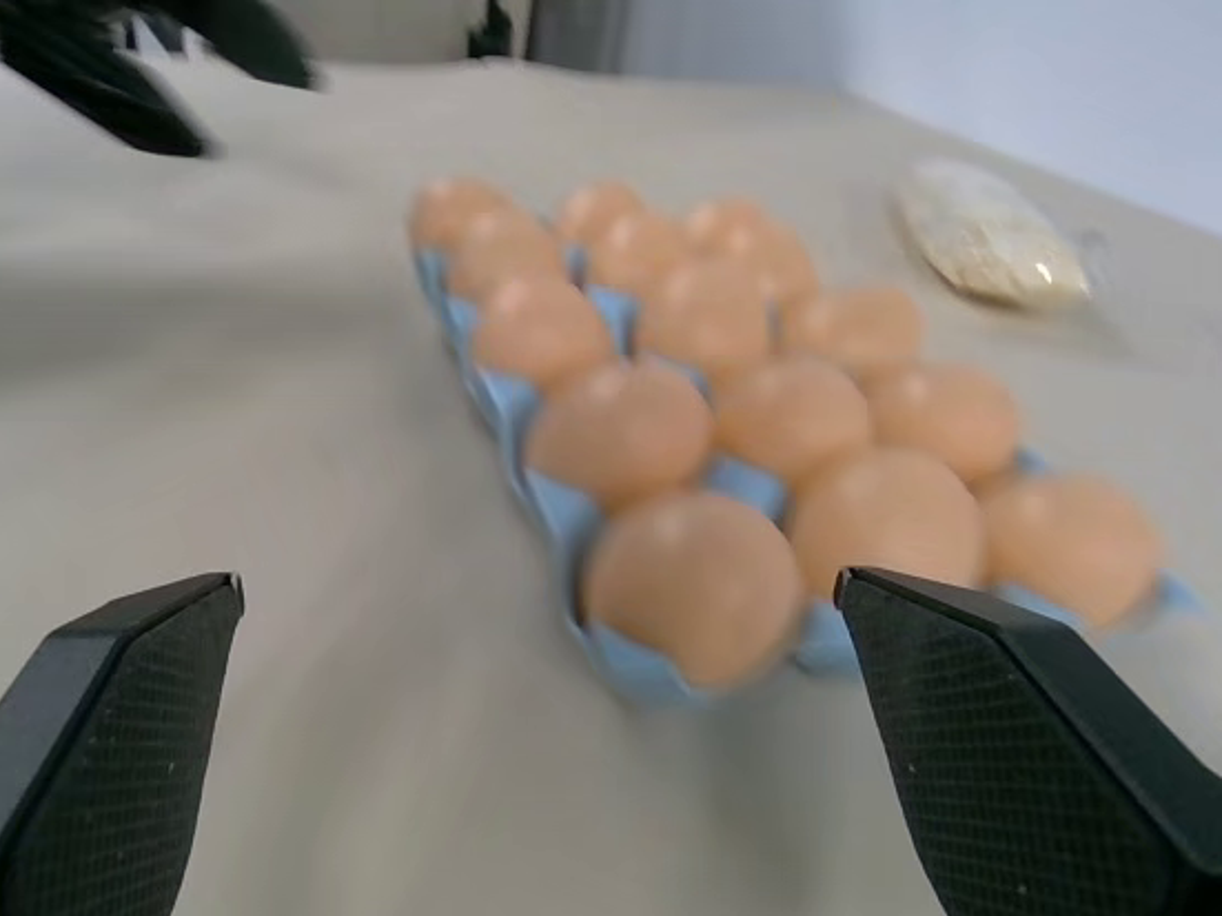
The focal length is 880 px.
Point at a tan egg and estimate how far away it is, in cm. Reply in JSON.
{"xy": [624, 433], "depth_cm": 20.3}
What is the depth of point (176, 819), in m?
0.083
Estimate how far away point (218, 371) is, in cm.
28.5
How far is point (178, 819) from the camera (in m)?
0.083
